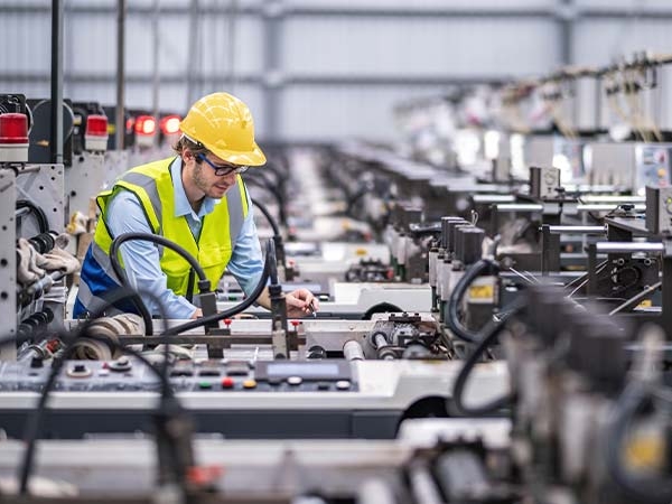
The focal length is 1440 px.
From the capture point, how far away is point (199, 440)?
9.93 feet

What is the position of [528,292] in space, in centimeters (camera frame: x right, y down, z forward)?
(35, 7, 263)

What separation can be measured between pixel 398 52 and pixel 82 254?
18.1m

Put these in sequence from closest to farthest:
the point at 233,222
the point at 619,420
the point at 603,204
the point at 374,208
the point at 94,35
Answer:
the point at 619,420, the point at 233,222, the point at 603,204, the point at 374,208, the point at 94,35

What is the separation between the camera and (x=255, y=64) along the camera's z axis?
23757 mm

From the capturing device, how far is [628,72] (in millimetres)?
9940

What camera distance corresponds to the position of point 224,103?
16.2 feet

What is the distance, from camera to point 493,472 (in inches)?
104

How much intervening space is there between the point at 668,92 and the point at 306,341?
18.4 ft

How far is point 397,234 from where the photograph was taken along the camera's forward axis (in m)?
6.40

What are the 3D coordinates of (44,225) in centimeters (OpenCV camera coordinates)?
(-101, -9, 500)

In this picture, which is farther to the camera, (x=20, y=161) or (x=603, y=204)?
(x=603, y=204)

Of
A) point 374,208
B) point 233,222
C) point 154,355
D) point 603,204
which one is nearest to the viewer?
point 154,355

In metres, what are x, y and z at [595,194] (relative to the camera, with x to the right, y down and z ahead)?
(1.43, -0.32, 7.89)

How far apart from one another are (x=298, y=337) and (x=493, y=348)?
59 centimetres

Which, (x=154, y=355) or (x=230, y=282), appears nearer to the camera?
(x=154, y=355)

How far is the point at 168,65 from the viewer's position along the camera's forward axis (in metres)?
23.3

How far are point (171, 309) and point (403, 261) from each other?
171cm

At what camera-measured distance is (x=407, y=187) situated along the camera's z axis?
10.5m

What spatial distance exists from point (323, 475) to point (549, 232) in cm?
265

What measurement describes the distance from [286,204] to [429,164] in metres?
3.81

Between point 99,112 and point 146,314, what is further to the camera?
point 99,112

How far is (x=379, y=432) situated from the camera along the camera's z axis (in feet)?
11.8
